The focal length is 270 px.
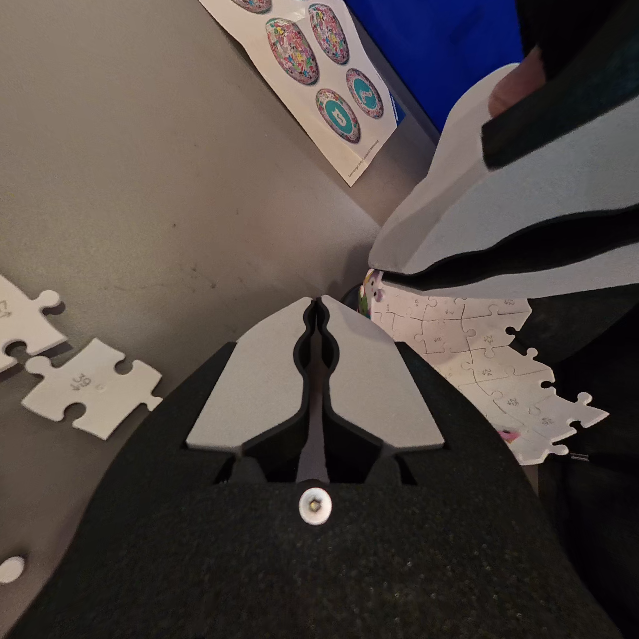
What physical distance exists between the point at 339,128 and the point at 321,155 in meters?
0.039

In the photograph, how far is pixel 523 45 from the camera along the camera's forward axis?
73 mm

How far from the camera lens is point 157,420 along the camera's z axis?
0.225ft

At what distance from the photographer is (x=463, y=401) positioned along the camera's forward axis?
0.073 m

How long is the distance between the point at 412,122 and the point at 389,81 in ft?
0.149

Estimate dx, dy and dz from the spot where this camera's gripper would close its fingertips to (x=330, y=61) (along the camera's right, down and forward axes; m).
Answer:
(0.010, -0.202, 0.077)

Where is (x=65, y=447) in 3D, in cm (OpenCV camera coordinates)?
(-8.5, 4.3, 8.9)

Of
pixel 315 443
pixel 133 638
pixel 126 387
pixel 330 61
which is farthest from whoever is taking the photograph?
pixel 330 61

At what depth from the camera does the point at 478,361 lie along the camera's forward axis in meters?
0.183

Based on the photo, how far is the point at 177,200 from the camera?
0.127 m

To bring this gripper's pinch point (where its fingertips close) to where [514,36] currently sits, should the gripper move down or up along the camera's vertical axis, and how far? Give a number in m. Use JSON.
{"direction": "up", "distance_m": 0.232}

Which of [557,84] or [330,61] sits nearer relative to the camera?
[557,84]

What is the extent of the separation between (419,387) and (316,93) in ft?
0.746

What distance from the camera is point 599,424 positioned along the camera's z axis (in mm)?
305

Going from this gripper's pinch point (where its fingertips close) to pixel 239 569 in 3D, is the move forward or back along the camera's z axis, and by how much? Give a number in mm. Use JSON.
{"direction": "back", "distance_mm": 101}

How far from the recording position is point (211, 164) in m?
0.140

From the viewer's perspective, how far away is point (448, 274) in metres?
0.095

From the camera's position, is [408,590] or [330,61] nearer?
[408,590]

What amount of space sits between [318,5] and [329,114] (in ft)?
0.333

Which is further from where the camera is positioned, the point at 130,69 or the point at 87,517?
the point at 130,69

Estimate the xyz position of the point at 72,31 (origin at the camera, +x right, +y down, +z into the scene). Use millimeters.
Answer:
(-106, -124, 115)

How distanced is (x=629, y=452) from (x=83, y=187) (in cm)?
49.1

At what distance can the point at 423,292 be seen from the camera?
101 mm

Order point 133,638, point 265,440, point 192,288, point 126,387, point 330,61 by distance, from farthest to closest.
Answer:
point 330,61
point 192,288
point 126,387
point 265,440
point 133,638

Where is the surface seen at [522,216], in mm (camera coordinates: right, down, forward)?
(50, -26, 67)

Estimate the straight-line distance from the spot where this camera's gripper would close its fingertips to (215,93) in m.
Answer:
0.130

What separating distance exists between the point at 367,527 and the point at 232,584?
0.88 inches
